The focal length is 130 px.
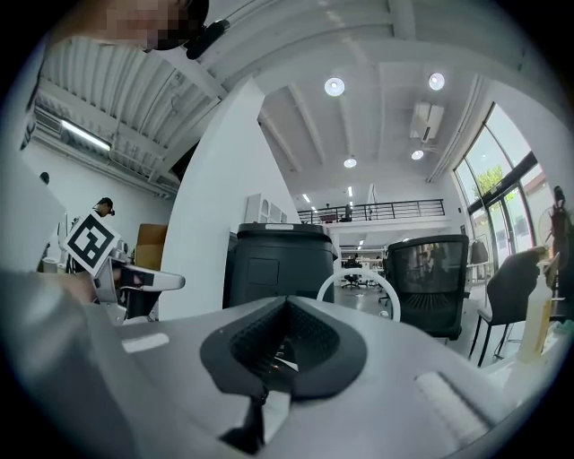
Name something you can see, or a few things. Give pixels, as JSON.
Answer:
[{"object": "office chair", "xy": [427, 273]}]

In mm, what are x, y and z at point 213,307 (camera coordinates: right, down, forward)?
(-338, 364, 528)

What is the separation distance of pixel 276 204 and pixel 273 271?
2.364 metres

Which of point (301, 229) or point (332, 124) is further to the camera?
point (332, 124)

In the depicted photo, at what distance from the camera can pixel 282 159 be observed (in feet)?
20.553

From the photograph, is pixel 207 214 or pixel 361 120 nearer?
pixel 207 214

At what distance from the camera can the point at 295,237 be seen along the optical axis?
62.9 centimetres

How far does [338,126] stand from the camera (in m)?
4.394

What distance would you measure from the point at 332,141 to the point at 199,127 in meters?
5.404

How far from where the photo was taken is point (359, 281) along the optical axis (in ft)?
18.527

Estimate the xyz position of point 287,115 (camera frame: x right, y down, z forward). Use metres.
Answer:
(0.002, -4.433, 4.360)

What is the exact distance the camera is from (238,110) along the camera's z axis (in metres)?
0.695

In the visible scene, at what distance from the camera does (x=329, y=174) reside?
6130 millimetres

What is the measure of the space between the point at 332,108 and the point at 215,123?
17.056 feet

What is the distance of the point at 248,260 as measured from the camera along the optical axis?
646mm

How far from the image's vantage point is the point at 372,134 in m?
4.222

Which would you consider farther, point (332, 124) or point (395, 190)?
point (395, 190)

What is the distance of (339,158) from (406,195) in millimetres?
3545
